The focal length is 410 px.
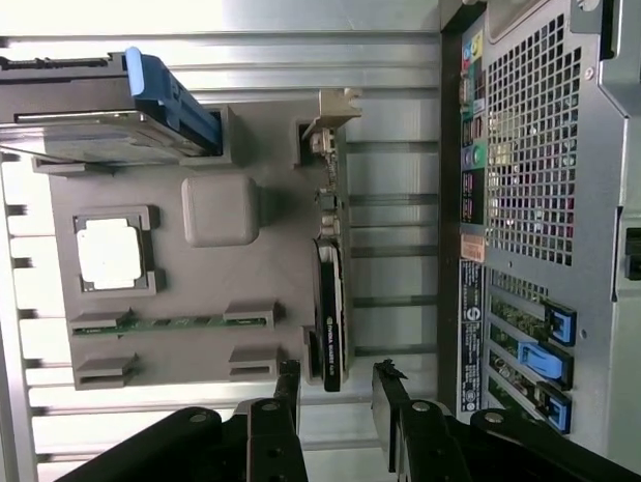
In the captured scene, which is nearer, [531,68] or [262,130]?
[531,68]

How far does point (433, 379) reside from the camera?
0.326 m

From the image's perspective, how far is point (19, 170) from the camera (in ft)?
0.993

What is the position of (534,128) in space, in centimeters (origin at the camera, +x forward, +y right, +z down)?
(20.4, 10.7, -5.7)

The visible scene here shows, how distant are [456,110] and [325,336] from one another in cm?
18.3

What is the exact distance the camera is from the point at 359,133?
1.009 ft

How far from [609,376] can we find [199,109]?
0.223m

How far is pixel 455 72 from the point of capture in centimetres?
28.8

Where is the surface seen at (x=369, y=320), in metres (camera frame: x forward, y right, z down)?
(0.322, 0.038, 0.063)

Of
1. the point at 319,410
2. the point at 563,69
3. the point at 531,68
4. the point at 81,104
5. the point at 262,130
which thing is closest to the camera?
the point at 81,104

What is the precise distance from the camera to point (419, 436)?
3.47 inches

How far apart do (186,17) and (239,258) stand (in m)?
0.180

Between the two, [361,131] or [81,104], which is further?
[361,131]

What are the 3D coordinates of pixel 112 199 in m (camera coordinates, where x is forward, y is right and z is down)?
(0.298, -0.153, -0.030)

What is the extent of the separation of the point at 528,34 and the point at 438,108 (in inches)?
4.02

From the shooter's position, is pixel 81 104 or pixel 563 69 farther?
pixel 563 69

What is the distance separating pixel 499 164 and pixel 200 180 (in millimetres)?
172

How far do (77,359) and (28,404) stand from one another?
63mm

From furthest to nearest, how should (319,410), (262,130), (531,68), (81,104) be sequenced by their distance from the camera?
(319,410)
(262,130)
(531,68)
(81,104)

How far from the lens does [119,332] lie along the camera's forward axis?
281 mm

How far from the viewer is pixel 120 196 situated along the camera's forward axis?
0.979 feet

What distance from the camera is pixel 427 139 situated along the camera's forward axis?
0.309 meters

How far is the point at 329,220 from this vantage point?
238mm
